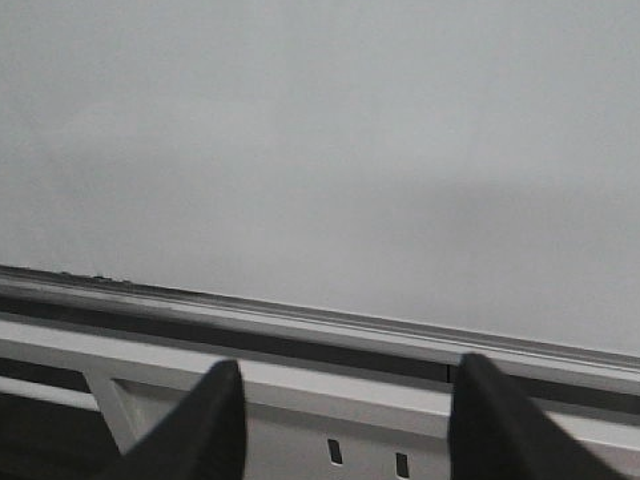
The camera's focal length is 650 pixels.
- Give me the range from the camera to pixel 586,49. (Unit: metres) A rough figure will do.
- 0.20 m.
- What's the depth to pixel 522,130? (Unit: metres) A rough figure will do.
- 0.22 m.
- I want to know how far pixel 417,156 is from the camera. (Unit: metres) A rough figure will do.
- 0.24 m.
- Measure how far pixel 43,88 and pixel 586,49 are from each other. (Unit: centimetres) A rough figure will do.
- 21 cm.
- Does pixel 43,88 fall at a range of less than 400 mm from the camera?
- Yes.
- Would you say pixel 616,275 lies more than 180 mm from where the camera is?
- Yes.
